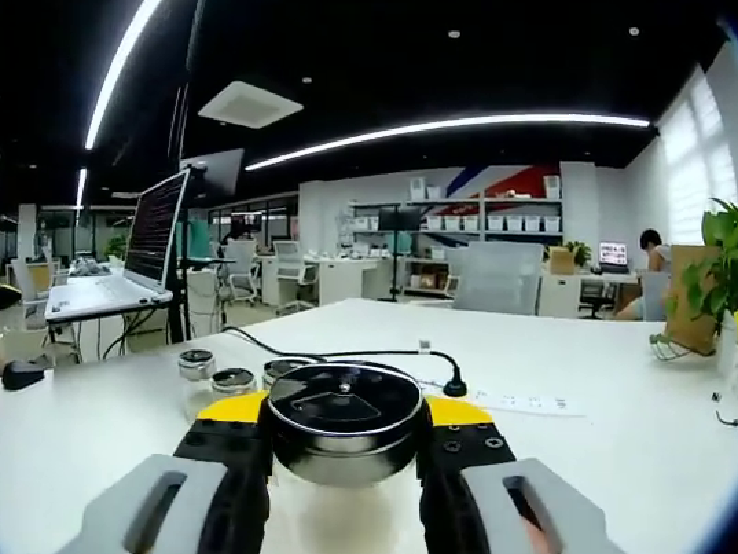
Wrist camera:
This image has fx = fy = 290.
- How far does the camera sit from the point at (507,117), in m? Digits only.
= 2.78
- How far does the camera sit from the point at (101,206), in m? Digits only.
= 3.45
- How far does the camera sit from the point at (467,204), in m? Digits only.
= 4.88
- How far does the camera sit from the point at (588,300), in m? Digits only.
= 2.79
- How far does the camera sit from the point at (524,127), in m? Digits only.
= 3.62
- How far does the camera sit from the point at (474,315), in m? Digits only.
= 0.92
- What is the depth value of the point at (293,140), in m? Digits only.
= 4.17
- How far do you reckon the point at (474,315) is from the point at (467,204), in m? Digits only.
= 4.44
